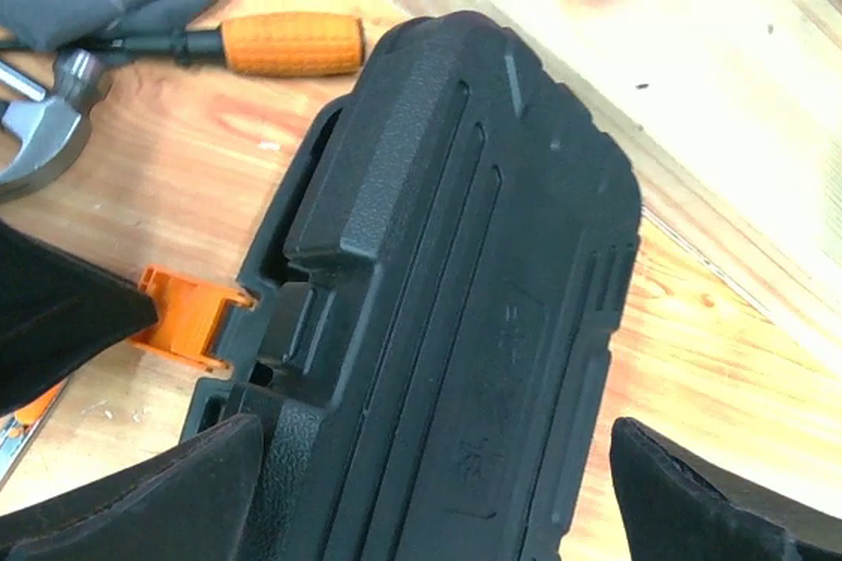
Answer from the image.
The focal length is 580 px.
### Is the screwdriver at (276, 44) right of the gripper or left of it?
left

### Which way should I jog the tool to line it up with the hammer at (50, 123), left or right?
left

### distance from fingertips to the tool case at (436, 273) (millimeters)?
about 53 millimeters

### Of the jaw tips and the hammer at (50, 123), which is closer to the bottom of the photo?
the jaw tips

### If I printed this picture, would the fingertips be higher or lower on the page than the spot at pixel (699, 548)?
higher

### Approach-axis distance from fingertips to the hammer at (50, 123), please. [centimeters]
about 14.4 centimeters

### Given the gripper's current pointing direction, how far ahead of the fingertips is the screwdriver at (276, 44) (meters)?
about 0.196 meters

